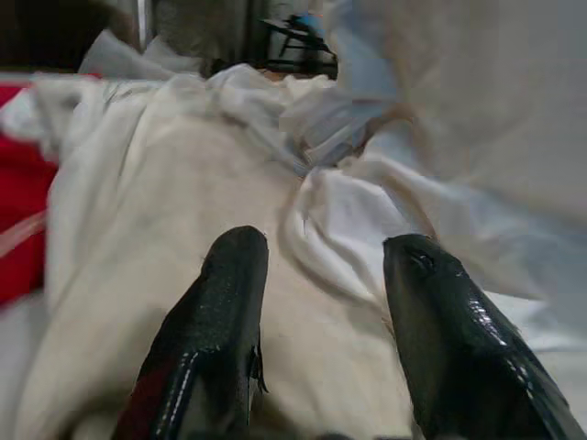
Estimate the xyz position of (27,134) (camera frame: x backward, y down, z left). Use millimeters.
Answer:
(-284, -69, 208)

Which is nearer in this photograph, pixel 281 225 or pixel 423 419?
pixel 423 419

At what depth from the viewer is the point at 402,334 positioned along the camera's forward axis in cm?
8.6

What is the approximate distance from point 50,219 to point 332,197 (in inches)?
6.41

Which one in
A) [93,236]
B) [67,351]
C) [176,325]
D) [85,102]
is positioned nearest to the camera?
[176,325]

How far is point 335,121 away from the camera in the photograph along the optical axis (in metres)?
0.268

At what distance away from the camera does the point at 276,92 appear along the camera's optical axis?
35.7 centimetres

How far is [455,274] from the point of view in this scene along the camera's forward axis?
0.073m

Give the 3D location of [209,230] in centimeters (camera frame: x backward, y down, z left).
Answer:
(-19.3, 0.4, 4.5)

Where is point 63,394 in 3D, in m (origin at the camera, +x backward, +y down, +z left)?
(-0.112, 0.052, 0.070)

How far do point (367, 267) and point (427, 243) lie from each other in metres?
0.084

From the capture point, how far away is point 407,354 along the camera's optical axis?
8.2cm

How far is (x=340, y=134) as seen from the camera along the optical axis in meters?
0.268

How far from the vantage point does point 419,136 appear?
0.235m

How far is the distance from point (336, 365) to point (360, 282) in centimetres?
4.0

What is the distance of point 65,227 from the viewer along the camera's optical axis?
0.199 m

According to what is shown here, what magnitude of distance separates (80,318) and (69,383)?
29mm

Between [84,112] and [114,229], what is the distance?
136mm

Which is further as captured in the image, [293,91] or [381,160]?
[293,91]

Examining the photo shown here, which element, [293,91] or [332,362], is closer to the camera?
[332,362]

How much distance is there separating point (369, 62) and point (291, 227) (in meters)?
0.138

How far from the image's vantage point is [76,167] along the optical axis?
0.228 meters

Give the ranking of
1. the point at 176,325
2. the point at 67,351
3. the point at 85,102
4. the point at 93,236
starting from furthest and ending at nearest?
the point at 85,102 > the point at 93,236 > the point at 67,351 > the point at 176,325
